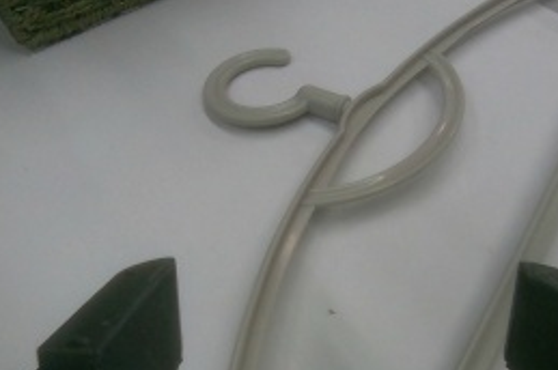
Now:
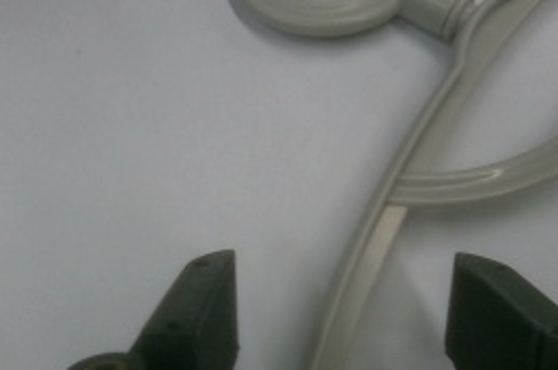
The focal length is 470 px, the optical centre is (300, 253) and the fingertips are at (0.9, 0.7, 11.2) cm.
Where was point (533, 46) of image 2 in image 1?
[390, 121]
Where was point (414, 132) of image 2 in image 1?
[316, 167]
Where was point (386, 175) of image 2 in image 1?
[299, 190]
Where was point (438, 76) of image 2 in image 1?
[330, 139]
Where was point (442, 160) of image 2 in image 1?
[336, 181]
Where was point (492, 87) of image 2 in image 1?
[366, 143]
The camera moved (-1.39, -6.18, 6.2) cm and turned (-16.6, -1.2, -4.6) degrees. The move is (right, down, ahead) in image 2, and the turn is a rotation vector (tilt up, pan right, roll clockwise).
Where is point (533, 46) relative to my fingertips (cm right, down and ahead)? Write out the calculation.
Same point in image 1: (390, 121)
Lens distortion: small
Corrected for the turn = (390, 121) rotated by (16.6, 1.2, 4.6) degrees = (431, -35)
Disparity in x = 431 − 533 = -102 px
Pixels from centre = 431 − 300 = 131 px
Depth = (focal length × move right − pixels from centre × move ahead) / disparity = (470 × (-1.39) − 131 × 6.2) / (-102) = (-653.3 − 812.2) / (-102) = -1465.5 / (-102) = 14.4 cm
Right of the camera = (x − centre x) × depth / focal length = (533 − 300) × 14.4 / 470 = 7.1 cm
Down from the camera = (y − centre y) × depth / focal length = (46 − 253) × 14.4 / 470 = -6.3 cm
From the fingertips = (right, down, depth) − fingertips = (7.1, -6.3, 14.4) − (0.9, 0.7, 11.2) = (6.2, -7.0, 3.2) cm
Would closing now pinch that exact spot? no
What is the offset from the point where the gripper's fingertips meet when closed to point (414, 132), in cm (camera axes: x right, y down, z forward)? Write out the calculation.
Same point in image 1: (316, 167)
Lens distortion: small
Corrected for the turn = (316, 167) rotated by (16.6, 1.2, 4.6) degrees = (342, 16)
Disparity in y = 16 − 132 = -116 px
Pixels from centre = 16 − 253 = -237 px
Depth = (focal length × move down − pixels from centre × move ahead) / disparity = (470 × (-6.18) − (-237) × 6.2) / (-116) = (-2904.6 − (-1469.4)) / (-116) = -1435.2 / (-116) = 12.4 cm
Right of the camera = (x − centre x) × depth / focal length = (414 − 300) × 12.4 / 470 = 3.0 cm
Down from the camera = (y − centre y) × depth / focal length = (132 − 253) × 12.4 / 470 = -3.2 cm
From the fingertips = (right, down, depth) − fingertips = (3.0, -3.2, 12.4) − (0.9, 0.7, 11.2) = (2.1, -3.9, 1.2) cm
Would closing now pinch that exact spot? no
